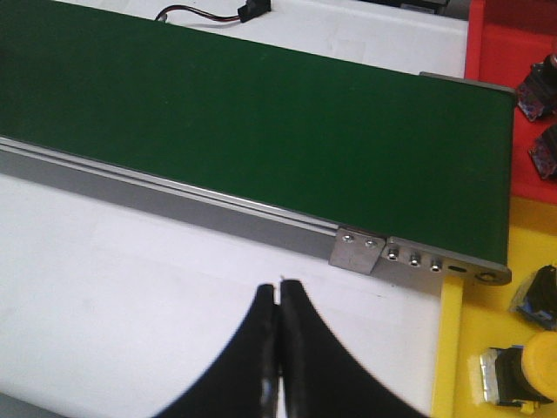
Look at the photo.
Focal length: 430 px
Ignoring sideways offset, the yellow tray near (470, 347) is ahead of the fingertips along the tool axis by 162 mm.
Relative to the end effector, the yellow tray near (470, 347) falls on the right.
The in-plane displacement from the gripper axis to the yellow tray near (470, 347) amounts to 139 mm right and 143 mm down.
